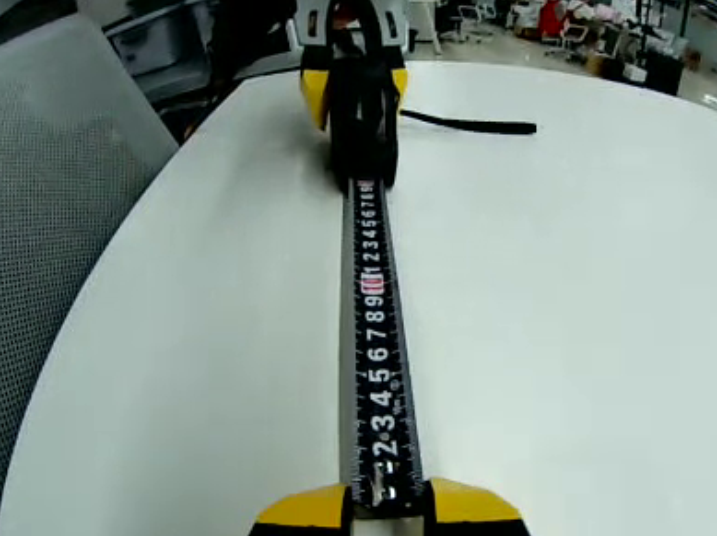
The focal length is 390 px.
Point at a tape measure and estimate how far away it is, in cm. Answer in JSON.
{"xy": [387, 481], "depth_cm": 11.9}
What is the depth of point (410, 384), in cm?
15.1
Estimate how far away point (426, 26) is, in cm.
346.9
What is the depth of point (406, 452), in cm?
12.7
